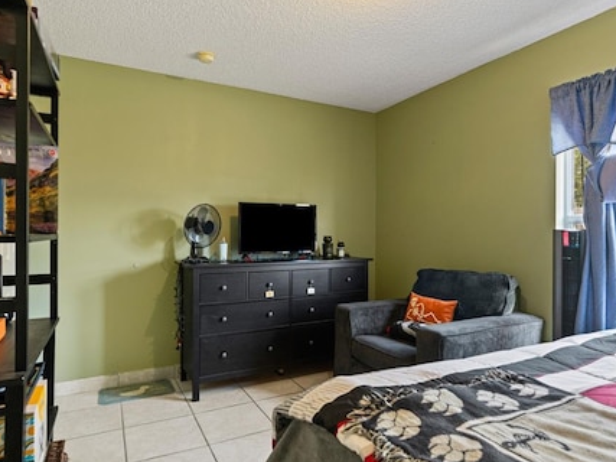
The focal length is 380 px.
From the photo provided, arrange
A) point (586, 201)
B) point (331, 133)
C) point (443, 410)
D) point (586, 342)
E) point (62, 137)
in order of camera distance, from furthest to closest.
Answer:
point (331, 133), point (62, 137), point (586, 201), point (586, 342), point (443, 410)

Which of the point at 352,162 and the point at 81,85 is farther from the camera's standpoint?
the point at 352,162

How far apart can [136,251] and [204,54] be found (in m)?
1.56

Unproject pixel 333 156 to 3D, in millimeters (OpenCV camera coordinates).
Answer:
(254, -734, 3843)

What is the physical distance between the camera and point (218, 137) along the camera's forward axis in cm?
330

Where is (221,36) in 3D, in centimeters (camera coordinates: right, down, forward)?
(-56, -125, 250)

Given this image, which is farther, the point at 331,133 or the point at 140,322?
the point at 331,133

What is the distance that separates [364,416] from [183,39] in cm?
251

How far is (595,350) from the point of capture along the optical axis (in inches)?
62.3

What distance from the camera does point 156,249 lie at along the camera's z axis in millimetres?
3069

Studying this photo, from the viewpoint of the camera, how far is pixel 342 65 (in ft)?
9.61

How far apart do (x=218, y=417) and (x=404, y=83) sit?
294 centimetres

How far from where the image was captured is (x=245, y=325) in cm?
287

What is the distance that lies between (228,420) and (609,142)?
2764mm

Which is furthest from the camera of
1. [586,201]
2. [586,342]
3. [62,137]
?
[62,137]

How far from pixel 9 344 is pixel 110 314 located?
1.75m

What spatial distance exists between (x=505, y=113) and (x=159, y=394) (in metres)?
3.23

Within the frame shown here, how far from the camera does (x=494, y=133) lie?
9.39ft

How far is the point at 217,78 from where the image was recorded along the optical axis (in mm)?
3178

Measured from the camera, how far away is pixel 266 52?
8.92ft

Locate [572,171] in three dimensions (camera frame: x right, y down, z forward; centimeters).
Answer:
(169, -38, 249)

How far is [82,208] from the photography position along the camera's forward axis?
2.82 meters

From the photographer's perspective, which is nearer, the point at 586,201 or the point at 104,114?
the point at 586,201
